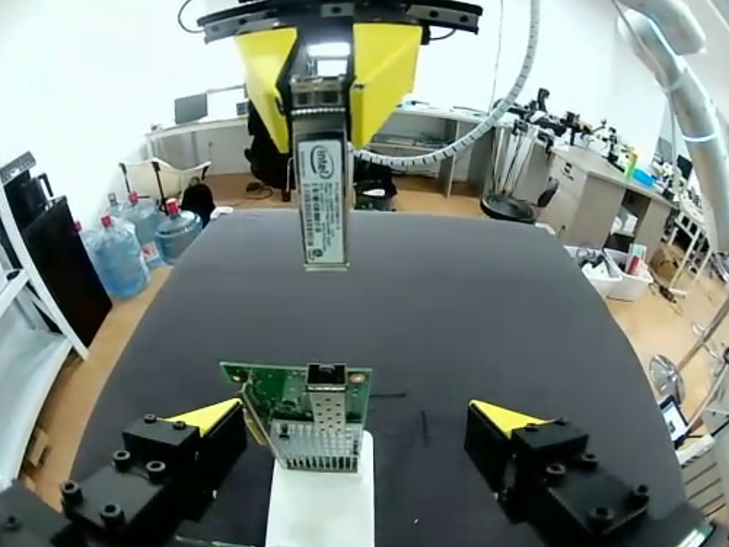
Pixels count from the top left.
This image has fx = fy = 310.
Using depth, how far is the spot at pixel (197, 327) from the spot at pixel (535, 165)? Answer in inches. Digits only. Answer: 91.8
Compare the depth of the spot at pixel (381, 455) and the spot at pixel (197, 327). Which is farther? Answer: spot at pixel (197, 327)
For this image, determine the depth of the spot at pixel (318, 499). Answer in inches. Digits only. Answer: 7.2
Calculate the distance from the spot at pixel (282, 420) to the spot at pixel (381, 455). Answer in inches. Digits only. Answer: 4.9
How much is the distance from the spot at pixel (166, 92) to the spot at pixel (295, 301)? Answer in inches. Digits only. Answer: 120.6
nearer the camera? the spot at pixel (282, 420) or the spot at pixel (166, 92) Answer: spot at pixel (282, 420)
